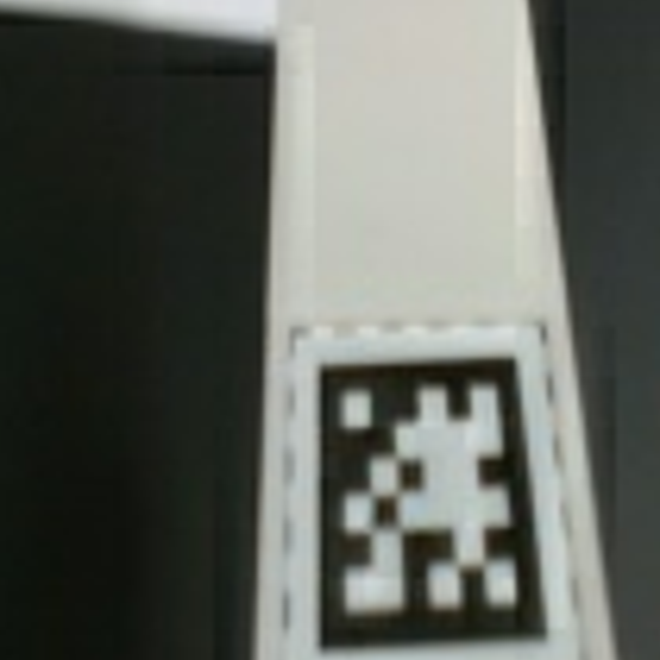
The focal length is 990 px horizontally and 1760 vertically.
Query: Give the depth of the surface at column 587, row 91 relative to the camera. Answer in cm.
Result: 23.8 centimeters
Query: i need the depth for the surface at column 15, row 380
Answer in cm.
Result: 19.7 centimeters
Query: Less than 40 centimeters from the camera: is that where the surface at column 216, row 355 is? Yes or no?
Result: Yes
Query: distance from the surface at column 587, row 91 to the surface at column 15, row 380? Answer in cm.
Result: 13.5 centimeters
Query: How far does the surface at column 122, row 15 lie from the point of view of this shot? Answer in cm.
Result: 21.8 centimeters
